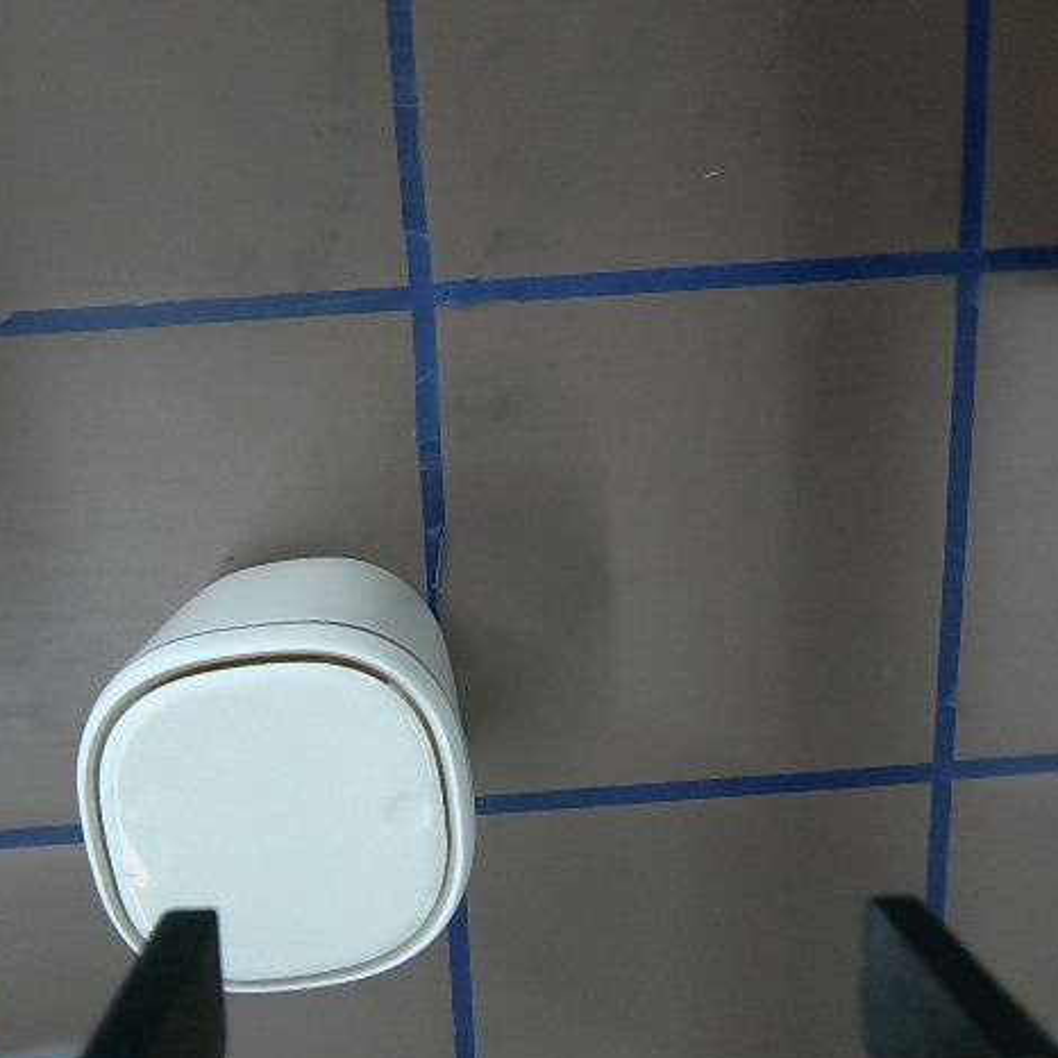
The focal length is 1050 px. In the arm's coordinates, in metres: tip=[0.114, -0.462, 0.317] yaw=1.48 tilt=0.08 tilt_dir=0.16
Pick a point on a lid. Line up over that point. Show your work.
Lid: pixel (266, 788)
Where the gripper would land: (471, 556)
Offset right in the picture ≈ -0.072 m
Offset up in the picture ≈ -0.051 m
Picture right, in the arm's axes = (cos(yaw), sin(yaw)) = (cos(1.48), sin(1.48)) = (0.091, 0.996)
Picture up, in the arm's axes = (-sin(yaw), cos(yaw)) = (-0.996, 0.091)
Move = offset right × picture right + offset up × picture up = -0.072 × (0.091, 0.996) + (-0.051) × (-0.996, 0.091) = (0.044, -0.076) m
Target = tip + move = (0.114, -0.462) + (0.044, -0.076) = (0.158, -0.538) m
Length of the move = √(0.044² + (-0.076)²) = 0.088 m
Already lined up (within 0.02 m)? 0.088 ≥ 0.02, so no
